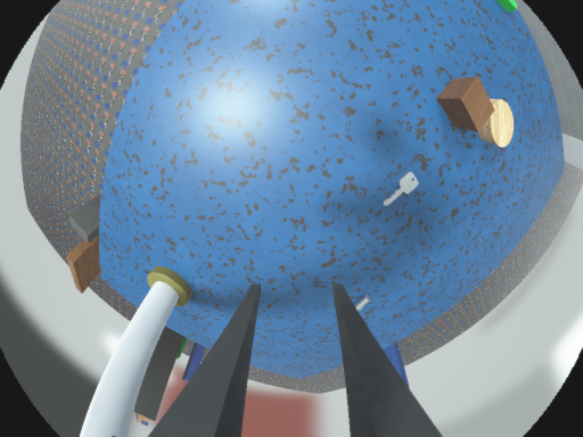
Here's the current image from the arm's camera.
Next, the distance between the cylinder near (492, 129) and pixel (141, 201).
That's roughly 18.6 in.
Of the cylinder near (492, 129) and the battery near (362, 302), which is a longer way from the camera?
The battery is deeper.
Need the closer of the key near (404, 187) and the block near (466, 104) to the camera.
The block is closer.
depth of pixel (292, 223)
About 9.2 in.
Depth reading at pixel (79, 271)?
Somewhere near 39.6 in.
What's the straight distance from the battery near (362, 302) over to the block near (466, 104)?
12.0 in
